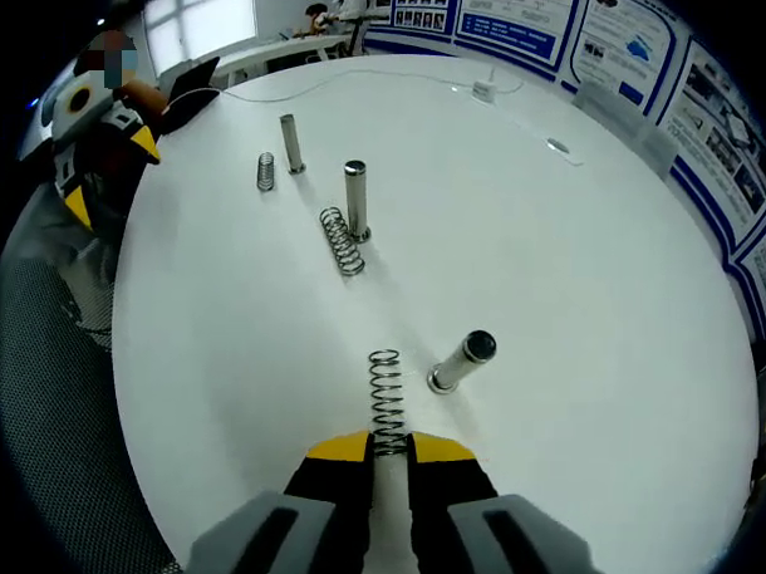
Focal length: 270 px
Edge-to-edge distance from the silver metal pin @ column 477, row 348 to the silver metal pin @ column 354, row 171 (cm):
9
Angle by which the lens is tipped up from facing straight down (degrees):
31
